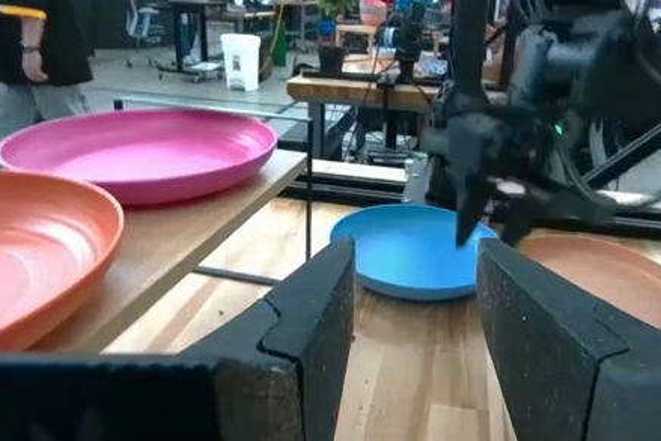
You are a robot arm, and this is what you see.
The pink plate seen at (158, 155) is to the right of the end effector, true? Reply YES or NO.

NO.

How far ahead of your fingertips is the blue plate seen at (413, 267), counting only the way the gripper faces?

38.5 cm.

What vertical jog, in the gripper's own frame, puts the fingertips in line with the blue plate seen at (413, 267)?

Down 22.8 cm.

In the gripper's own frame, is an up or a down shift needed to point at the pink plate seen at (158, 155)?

Down.

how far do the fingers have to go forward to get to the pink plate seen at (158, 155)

28.2 cm.

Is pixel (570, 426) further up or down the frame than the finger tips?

Down.

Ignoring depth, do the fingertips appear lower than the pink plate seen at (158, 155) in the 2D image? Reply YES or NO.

YES.

